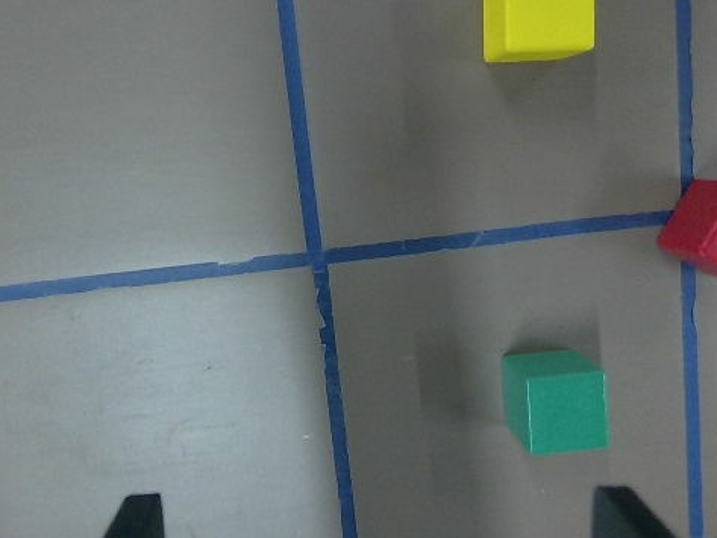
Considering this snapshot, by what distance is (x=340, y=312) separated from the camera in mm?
457

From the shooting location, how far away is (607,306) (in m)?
0.473

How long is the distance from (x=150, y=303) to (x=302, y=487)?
16.0 centimetres

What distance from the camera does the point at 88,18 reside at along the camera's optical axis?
16.12 inches

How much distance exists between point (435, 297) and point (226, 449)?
0.171 metres

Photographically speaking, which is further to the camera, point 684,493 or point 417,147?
point 684,493

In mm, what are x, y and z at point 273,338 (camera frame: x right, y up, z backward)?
(-55, -45, -456)

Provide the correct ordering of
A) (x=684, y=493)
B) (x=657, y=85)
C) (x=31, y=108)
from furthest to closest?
1. (x=684, y=493)
2. (x=657, y=85)
3. (x=31, y=108)

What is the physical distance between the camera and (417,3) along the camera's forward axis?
1.399 ft

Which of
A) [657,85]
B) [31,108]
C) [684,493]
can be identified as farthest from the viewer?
[684,493]

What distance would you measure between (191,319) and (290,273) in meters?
0.070

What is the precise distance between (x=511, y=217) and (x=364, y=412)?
16.1cm

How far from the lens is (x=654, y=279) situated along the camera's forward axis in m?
0.473

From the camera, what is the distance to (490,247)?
18.05 inches

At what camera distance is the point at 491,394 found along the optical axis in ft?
1.564

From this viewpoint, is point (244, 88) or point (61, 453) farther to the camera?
point (61, 453)

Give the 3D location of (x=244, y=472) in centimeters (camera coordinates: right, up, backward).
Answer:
(-7.6, -13.6, -47.0)

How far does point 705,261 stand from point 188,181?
31.8 cm

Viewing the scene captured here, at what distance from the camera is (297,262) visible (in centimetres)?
44.8

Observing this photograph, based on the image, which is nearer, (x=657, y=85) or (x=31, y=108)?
(x=31, y=108)

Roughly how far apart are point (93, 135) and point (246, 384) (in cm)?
18.5

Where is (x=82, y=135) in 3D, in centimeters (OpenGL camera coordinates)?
(-17.0, 8.2, -42.1)

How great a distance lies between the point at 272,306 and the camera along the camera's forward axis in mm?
452
